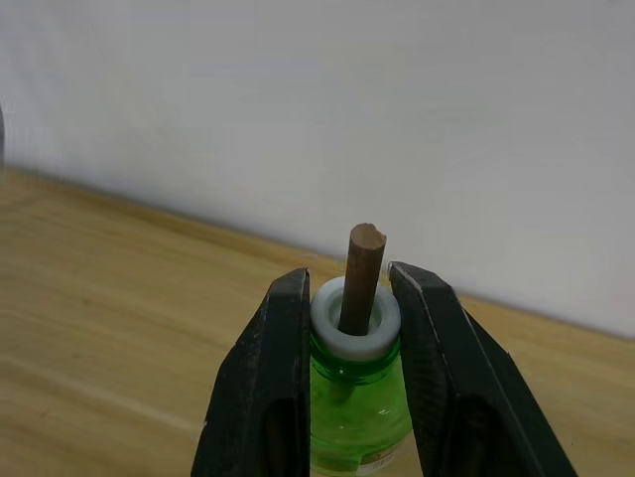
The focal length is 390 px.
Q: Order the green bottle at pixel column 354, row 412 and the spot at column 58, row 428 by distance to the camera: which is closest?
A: The green bottle at pixel column 354, row 412.
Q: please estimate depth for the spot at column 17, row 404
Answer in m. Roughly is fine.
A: About 0.14 meters.
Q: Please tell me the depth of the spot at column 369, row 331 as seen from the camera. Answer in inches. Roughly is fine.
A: About 3 inches.
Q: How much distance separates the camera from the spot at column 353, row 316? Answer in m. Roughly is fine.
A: About 0.08 meters.
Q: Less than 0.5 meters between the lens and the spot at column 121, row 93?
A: Yes.
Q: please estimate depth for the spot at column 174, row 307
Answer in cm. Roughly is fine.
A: About 18 centimeters.
